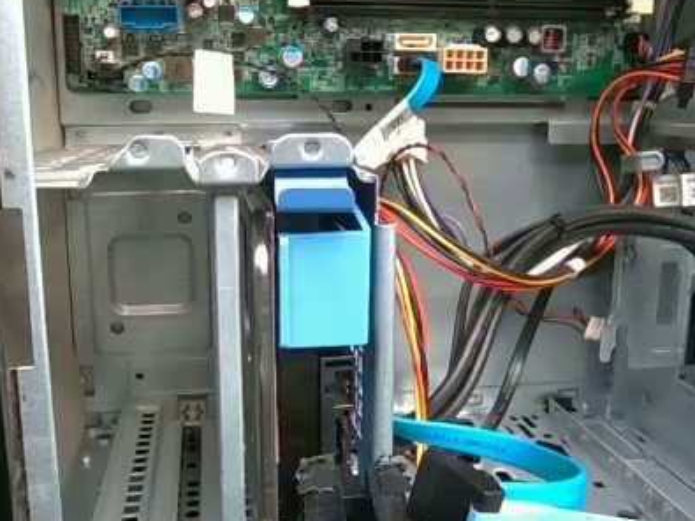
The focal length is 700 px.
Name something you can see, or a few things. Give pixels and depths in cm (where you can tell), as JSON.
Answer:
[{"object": "flat blue cable", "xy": [497, 451]}, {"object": "disk", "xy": [321, 271], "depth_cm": 15.7}]

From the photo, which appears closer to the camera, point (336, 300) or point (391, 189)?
point (336, 300)

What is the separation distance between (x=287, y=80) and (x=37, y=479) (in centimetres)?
18.9

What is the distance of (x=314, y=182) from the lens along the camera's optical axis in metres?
0.15

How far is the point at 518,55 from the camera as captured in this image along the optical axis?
298 millimetres

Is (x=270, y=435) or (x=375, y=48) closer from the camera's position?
(x=270, y=435)

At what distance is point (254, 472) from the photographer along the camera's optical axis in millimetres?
172

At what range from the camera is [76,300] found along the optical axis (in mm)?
297

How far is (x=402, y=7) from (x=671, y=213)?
130mm

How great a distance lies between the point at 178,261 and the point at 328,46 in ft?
0.37

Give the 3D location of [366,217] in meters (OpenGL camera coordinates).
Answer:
(0.004, 0.010, -0.166)

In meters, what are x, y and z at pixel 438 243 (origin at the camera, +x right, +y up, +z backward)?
(0.035, 0.007, -0.271)

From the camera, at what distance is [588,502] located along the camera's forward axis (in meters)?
0.27

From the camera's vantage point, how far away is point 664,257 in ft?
0.94

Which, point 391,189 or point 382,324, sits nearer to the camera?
point 382,324

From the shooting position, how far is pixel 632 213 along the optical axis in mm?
262

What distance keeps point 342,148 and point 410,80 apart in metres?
0.15

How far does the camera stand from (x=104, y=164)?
0.14 m
